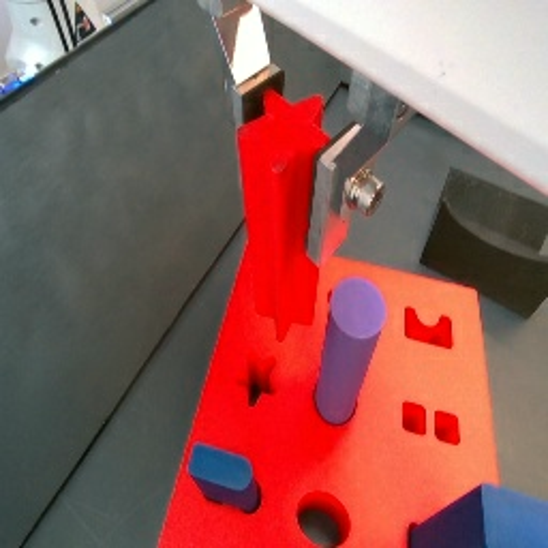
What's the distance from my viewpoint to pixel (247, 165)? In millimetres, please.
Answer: approx. 131 millimeters
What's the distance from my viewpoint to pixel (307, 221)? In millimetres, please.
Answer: approx. 142 millimeters
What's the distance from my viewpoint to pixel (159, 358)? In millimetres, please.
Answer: approx. 350 millimeters
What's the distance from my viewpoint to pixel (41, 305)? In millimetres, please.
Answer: approx. 288 millimeters
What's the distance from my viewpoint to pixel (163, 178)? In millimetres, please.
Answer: approx. 366 millimeters
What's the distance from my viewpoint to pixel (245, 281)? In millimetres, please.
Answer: approx. 332 millimeters
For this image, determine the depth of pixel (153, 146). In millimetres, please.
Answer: approx. 362 millimeters
